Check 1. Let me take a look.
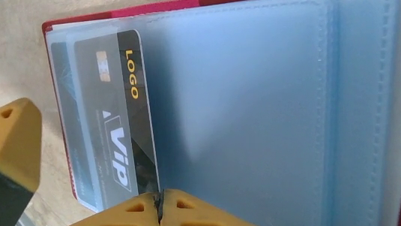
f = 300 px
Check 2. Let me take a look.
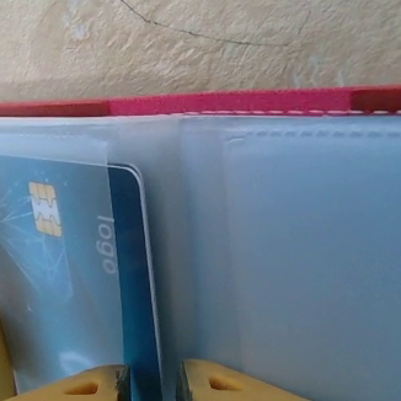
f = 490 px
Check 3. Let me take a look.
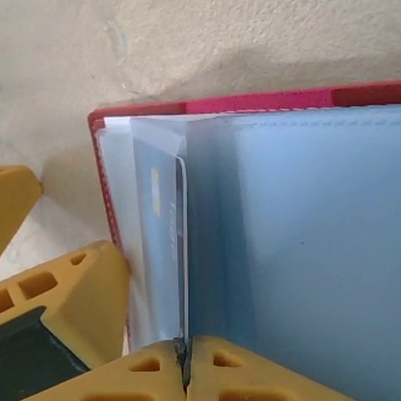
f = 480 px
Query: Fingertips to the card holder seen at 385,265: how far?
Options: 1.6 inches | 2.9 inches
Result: 1.6 inches
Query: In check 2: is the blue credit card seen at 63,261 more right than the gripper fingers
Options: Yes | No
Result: No
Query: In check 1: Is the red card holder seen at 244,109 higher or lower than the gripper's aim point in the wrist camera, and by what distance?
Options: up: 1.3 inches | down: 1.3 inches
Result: up: 1.3 inches
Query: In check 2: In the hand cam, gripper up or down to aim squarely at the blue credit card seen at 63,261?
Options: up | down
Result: up
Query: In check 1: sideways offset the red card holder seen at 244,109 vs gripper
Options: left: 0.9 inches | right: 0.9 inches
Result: right: 0.9 inches
